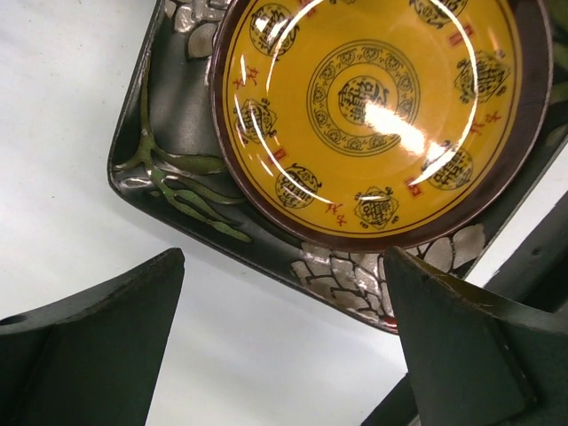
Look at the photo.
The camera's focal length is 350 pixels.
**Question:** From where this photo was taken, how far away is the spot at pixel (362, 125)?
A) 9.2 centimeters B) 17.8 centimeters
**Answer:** B) 17.8 centimeters

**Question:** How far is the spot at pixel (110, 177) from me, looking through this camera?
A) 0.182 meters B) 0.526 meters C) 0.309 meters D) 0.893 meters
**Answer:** A) 0.182 meters

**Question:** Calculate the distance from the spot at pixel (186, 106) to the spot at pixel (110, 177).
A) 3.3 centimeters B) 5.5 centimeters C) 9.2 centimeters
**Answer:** B) 5.5 centimeters

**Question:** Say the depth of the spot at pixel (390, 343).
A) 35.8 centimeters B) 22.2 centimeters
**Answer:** B) 22.2 centimeters

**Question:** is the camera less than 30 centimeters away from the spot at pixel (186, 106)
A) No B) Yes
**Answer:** B) Yes

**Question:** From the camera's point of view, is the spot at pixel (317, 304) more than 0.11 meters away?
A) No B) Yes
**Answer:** B) Yes

